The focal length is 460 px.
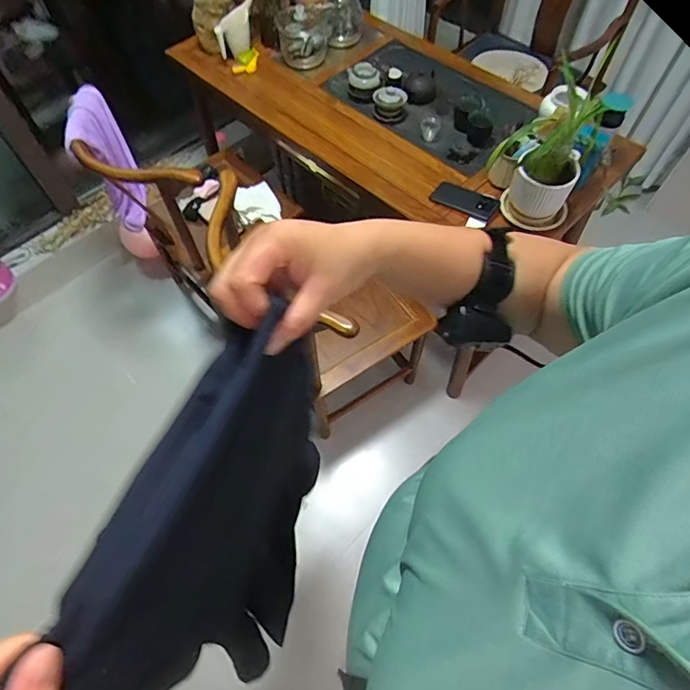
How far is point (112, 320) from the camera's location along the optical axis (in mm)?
1861

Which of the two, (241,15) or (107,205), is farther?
(107,205)

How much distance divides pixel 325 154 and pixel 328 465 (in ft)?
3.251

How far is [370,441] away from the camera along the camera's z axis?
1650 mm

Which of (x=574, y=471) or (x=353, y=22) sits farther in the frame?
(x=353, y=22)

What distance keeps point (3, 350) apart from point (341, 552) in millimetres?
1390

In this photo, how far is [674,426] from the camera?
0.222 meters

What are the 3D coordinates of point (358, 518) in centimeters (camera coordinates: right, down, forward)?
(4.5, 58.7, 157.3)

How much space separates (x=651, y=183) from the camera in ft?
6.292

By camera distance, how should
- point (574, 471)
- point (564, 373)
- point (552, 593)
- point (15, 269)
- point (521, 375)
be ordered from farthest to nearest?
1. point (15, 269)
2. point (521, 375)
3. point (564, 373)
4. point (574, 471)
5. point (552, 593)

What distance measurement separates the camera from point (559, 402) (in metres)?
0.289

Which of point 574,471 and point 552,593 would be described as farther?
point 574,471

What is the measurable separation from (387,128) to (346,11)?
50.0 cm

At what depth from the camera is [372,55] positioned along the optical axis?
1556mm

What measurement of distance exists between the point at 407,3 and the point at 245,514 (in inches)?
101.25

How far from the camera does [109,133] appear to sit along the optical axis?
1313 millimetres

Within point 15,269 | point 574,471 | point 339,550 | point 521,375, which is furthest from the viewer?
point 15,269

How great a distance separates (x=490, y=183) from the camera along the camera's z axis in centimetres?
117.2

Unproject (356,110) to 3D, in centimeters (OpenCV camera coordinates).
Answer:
(3.5, -69.1, 136.8)

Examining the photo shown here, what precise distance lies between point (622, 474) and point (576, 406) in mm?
57

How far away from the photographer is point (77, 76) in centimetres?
223.1

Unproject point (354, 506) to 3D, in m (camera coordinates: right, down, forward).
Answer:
(0.034, 0.552, 1.585)

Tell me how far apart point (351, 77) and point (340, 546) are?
1463 millimetres
